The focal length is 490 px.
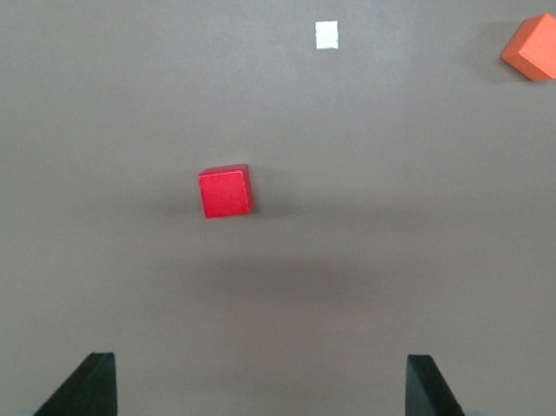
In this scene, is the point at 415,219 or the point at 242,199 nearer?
the point at 242,199

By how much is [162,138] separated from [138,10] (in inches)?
5.58

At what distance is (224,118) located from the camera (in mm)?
558

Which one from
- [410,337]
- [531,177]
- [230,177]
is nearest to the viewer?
[230,177]

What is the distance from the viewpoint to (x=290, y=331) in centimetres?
61.4

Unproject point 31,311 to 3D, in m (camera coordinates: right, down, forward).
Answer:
(-0.302, 0.125, 0.618)

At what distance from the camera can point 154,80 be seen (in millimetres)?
551

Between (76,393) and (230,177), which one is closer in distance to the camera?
(76,393)

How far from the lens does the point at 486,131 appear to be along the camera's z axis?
552 mm

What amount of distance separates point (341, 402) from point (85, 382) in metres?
0.553

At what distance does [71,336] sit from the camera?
0.624 meters

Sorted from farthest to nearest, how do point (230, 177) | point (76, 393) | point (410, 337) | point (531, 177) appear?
point (410, 337), point (531, 177), point (230, 177), point (76, 393)

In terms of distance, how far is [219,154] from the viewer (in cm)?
56.8

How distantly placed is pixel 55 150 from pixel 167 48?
0.176m

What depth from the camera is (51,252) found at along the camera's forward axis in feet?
1.969

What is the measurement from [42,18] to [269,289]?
401 millimetres

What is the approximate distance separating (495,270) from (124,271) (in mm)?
447

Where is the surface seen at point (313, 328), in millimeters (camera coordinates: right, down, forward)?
(44, 147, 612)

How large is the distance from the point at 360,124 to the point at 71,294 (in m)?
0.402

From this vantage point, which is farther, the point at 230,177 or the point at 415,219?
the point at 415,219

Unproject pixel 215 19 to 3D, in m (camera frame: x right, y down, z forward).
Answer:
(-0.069, -0.207, 0.534)

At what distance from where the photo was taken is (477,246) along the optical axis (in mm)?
582

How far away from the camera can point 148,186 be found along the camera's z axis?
57.9cm
